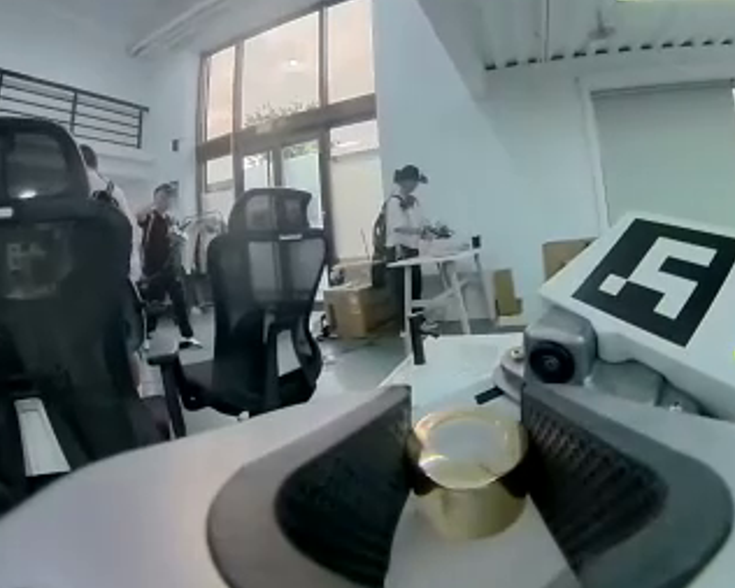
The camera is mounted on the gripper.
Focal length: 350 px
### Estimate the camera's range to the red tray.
I can't tell, because I don't see any red tray.

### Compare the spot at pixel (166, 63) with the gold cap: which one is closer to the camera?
the gold cap

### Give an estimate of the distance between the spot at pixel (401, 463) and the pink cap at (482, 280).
No pink cap in view, so I can't say.

